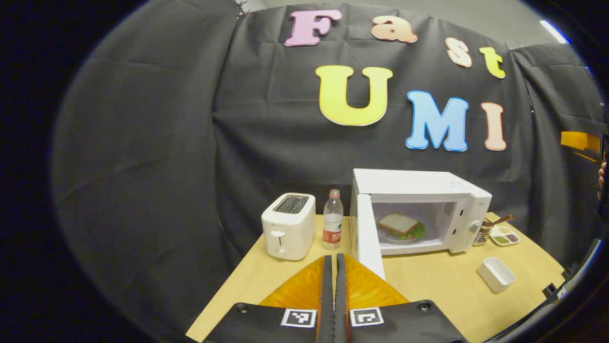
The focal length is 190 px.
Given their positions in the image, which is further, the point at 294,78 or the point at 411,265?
the point at 294,78

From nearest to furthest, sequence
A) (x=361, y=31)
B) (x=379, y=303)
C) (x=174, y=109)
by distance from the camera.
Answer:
1. (x=379, y=303)
2. (x=174, y=109)
3. (x=361, y=31)

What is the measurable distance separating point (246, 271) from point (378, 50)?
117.7 cm

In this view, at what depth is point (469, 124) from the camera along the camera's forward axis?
2.228 ft

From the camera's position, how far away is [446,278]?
1.208ft

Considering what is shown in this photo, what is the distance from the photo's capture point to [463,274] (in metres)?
0.354

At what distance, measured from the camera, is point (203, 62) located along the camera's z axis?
0.645 metres

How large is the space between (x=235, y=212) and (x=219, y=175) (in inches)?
8.99

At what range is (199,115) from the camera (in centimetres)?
71.9

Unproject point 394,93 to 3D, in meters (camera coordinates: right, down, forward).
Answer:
(0.404, -0.417, 0.741)

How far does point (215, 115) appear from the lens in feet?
2.680

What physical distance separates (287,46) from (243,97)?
377 mm

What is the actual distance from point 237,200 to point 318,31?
1069 millimetres

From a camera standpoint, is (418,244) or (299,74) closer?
(418,244)

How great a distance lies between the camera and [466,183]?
49.4 centimetres

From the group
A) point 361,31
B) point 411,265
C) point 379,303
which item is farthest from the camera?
point 361,31

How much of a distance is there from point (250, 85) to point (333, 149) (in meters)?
0.528

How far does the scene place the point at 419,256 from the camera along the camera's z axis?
506mm

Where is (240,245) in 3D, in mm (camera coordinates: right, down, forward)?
(-381, 479, 984)

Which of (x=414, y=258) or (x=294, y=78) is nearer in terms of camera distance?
(x=414, y=258)

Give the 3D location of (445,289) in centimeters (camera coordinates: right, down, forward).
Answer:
(38.2, 39.0, 32.5)

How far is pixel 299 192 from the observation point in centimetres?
85.8

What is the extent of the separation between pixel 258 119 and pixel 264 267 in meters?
0.673
